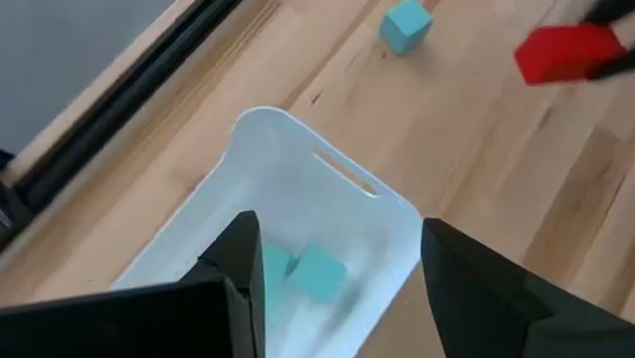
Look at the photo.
- Give the depth of the small teal block at 405,26 relative to the camera.
- About 33.0 cm.
- If I'm looking through this camera, how far away is point 99,201?
- About 31.7 cm.
- How far is point 244,58 to the small teal block at 405,26?
- About 13.6 cm.
- quick q: point 191,230 under 77 cm from the cam? Yes or no?
- Yes.
- Depth to point 612,191, please.
- About 33.2 cm.
- Calculate the distance from point 74,230 to point 358,32.
- About 27.3 cm.
- How far off is point 74,230 from whoever took this picture?
- About 31.2 cm.
